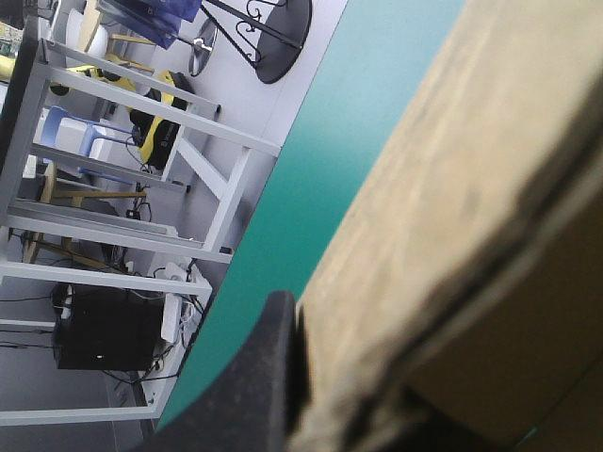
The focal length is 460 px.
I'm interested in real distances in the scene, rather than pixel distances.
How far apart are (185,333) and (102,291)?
0.390m

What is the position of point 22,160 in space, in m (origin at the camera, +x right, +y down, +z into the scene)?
(-0.942, -0.144, 1.607)

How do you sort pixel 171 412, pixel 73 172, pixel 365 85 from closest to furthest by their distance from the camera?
pixel 365 85 → pixel 171 412 → pixel 73 172

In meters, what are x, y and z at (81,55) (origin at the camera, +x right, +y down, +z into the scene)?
(-1.069, -0.729, 2.320)

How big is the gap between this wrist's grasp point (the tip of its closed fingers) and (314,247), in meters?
0.336

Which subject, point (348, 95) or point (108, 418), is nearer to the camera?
point (348, 95)

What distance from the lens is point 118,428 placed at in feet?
7.527

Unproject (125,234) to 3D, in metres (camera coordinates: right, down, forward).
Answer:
(-0.705, 0.132, 1.912)

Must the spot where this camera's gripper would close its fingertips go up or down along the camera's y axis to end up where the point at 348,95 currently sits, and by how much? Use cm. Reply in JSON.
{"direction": "up", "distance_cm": 14.0}

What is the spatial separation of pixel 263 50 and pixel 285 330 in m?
2.266

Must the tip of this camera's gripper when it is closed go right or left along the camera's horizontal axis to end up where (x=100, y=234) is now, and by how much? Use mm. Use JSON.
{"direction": "left", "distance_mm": 772}

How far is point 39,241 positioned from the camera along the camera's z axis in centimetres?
267.0

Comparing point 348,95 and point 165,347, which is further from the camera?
point 165,347

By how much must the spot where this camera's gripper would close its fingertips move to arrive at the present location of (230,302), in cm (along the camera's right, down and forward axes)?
(-8.4, 9.0, 44.6)

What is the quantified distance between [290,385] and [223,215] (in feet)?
6.336

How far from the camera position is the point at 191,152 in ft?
7.915

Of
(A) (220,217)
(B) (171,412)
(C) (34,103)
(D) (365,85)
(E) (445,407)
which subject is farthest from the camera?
(A) (220,217)

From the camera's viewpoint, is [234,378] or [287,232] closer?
[234,378]

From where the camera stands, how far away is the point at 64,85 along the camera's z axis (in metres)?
1.539

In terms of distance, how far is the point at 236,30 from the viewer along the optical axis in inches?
91.03

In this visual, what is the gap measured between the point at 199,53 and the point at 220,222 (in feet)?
5.189

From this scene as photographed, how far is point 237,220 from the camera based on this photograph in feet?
6.795

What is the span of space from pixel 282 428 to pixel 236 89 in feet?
8.305

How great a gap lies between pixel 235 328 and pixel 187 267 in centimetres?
168.3

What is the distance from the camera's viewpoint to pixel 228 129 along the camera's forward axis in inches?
70.94

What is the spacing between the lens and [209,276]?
2099mm

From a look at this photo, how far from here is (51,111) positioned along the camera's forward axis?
3.277 metres
